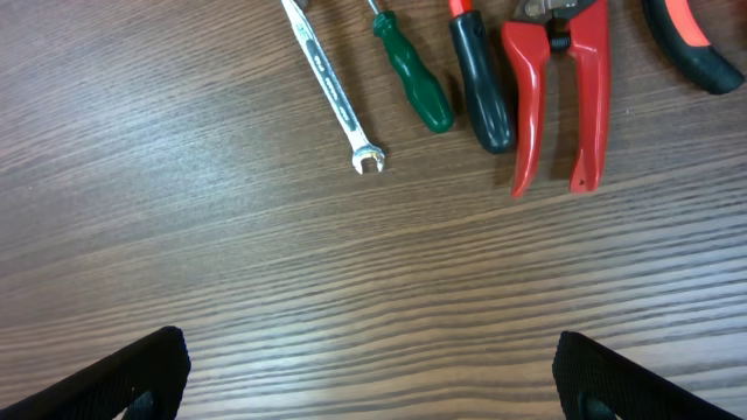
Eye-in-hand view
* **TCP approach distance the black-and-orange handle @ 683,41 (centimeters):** 13
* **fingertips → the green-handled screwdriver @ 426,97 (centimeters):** 15
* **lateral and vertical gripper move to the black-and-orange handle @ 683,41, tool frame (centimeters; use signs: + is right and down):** [15, -7]
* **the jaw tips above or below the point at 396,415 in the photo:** above
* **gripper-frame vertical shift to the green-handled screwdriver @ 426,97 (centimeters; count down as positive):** -4
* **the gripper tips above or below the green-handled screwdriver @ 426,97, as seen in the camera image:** below
